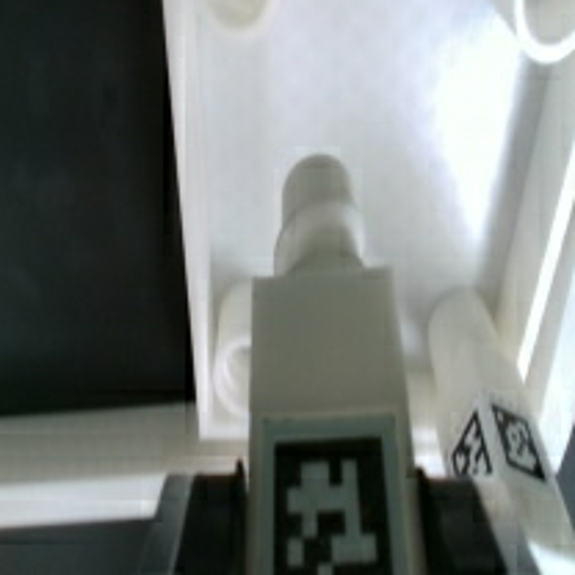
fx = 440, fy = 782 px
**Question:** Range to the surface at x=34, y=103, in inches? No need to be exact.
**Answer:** Maybe 8 in.

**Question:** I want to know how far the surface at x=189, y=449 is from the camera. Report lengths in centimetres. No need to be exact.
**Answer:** Maybe 25 cm.

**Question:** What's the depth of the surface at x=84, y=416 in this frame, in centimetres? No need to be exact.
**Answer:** Approximately 27 cm.

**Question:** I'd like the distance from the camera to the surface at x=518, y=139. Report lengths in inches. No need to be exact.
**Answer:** Around 8 in.

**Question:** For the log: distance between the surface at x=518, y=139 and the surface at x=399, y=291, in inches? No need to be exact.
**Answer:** About 3 in apart.

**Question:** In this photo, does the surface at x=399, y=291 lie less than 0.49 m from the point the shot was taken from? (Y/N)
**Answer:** Y

